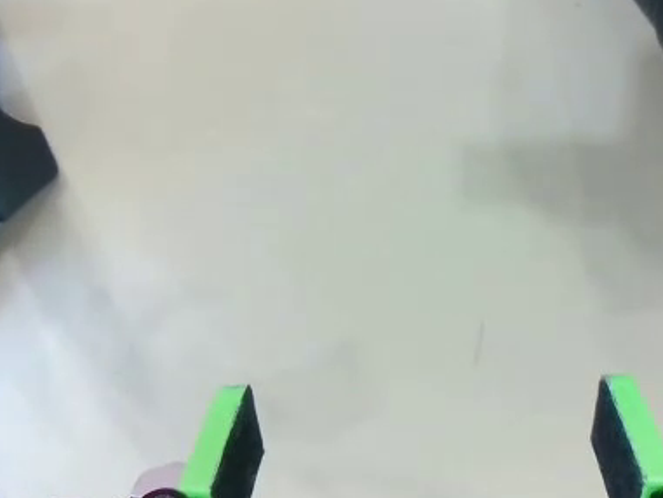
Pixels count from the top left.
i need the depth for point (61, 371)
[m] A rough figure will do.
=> About 0.50m.
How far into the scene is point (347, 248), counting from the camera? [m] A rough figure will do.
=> The depth is 0.34m.
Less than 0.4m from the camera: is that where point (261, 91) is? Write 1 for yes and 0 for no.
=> 1
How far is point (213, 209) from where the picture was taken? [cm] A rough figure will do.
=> It's about 37cm away.
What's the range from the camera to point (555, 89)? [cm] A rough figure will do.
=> Maybe 26cm.
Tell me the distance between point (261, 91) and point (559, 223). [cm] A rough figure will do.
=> Straight line: 17cm.
